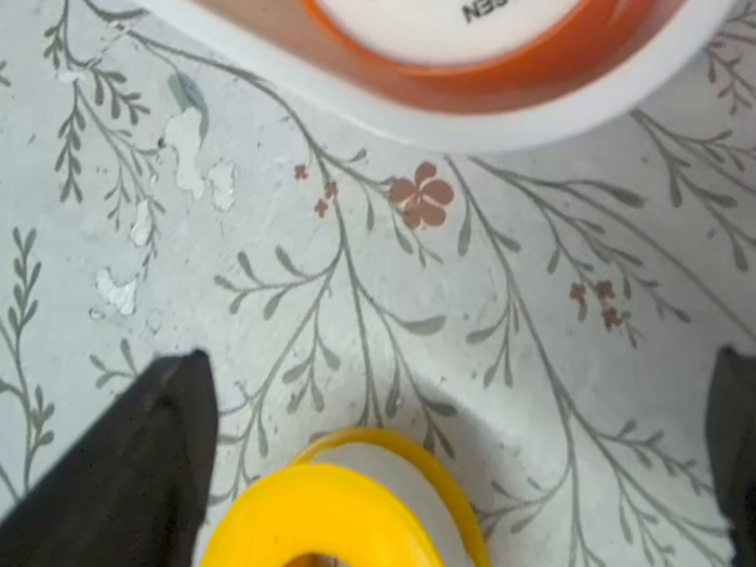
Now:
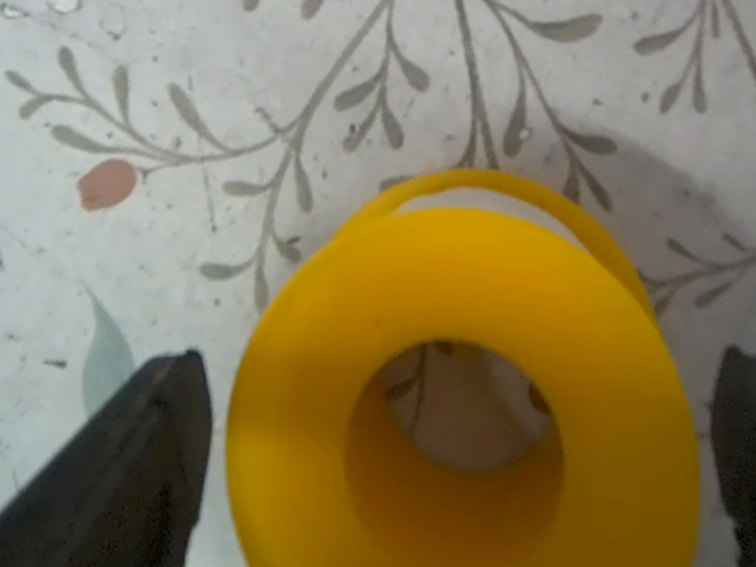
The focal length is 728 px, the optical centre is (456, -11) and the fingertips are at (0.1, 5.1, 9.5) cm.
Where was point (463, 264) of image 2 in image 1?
[319, 504]
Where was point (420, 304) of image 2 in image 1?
[301, 529]
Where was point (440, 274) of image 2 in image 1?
[307, 510]
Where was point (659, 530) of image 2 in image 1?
out of view
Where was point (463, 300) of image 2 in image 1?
[326, 527]
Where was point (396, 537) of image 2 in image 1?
out of view
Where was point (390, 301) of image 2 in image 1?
[284, 526]
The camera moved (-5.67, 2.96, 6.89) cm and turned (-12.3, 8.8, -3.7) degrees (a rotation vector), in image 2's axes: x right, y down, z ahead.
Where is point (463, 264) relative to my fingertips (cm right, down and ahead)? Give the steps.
Match in image 1: (319, 504)
Lens distortion: small
With the camera's turn undone = (319, 504) rotated by (12.3, -8.8, 3.7) degrees = (196, 301)
Disparity in x = 196 - 463 = -267 px
Pixels from centre = 196 - 456 = -260 px
Depth = (focal length * move right - pixels from centre * move ahead) / disparity = (728 * (-5.67) - (-260) * 6.89) / (-267) = (-4127.76 - (-1791.4)) / (-267) = -2336.36 / (-267) = 8.8 cm
Right of the camera: about 0.1 cm
Down from the camera: about 3.1 cm
From the fingertips = (right, down, depth) - fingertips = (0.1, 3.1, 8.8) - (0.1, 5.1, 9.5) = (0.0, -2.0, -0.7) cm
Would closing now pinch that exact spot? no
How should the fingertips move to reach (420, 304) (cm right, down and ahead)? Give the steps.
Match in image 1: (301, 529)
Lens distortion: small
With the camera's turn undone = (301, 529) rotated by (12.3, -8.8, 3.7) degrees = (178, 322)
Disparity in x = 178 - 420 = -242 px
Pixels from centre = 178 - 456 = -278 px
Depth = (focal length * move right - pixels from centre * move ahead) / disparity = (728 * (-5.67) - (-278) * 6.89) / (-242) = (-4127.76 - (-1915.42)) / (-242) = -2212.34 / (-242) = 9.1 cm
Right of the camera: about -0.5 cm
Down from the camera: about 3.7 cm
From the fingertips = (right, down, depth) - fingertips = (-0.5, 3.7, 9.1) - (0.1, 5.1, 9.5) = (-0.6, -1.4, -0.4) cm
Would closing now pinch that exact spot? maybe
